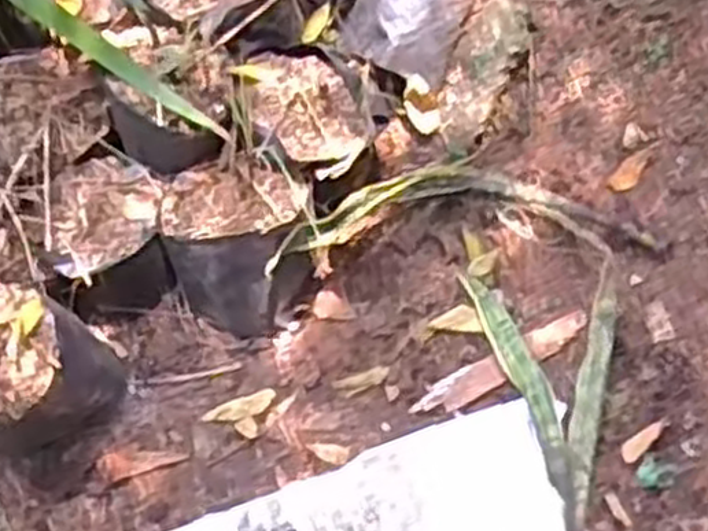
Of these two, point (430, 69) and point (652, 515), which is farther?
point (430, 69)

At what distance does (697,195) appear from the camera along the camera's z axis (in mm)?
860

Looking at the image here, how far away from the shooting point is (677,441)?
802mm

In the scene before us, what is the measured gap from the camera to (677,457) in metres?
0.798

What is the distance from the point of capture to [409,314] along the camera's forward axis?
2.883 ft

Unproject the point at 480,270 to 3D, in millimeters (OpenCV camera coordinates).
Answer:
(108, 5, 882)

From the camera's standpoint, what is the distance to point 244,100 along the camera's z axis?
2.694 ft

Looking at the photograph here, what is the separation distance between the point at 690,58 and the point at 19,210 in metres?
0.574

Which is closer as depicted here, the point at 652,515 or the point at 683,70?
the point at 652,515

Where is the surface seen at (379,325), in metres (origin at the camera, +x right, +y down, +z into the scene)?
(0.021, 0.051, 0.875)

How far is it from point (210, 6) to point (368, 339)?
0.310m

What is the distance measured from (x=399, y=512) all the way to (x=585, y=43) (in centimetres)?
42.9

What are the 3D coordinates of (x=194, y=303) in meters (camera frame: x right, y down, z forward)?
(-0.136, 0.033, 0.878)

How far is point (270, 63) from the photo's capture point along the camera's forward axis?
0.834 meters

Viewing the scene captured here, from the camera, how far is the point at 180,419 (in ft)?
2.797

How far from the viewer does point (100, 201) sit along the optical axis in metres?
0.840

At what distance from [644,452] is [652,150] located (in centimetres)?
25.6

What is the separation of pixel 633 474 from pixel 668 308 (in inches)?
5.53

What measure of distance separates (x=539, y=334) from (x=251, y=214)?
0.871 feet

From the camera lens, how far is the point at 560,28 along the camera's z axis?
35.47 inches
